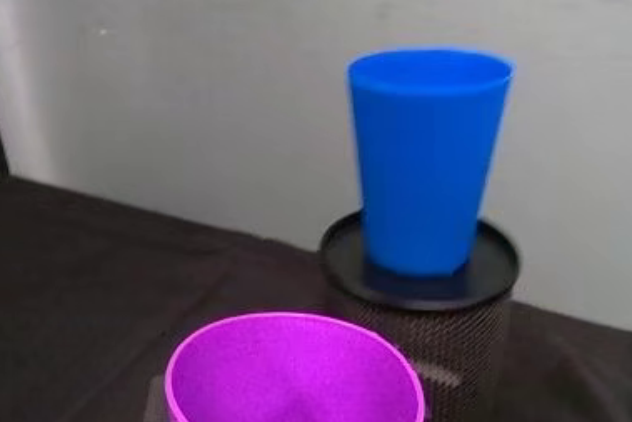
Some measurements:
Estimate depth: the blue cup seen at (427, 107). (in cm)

22.7 centimeters

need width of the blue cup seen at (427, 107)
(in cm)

4.9 centimeters

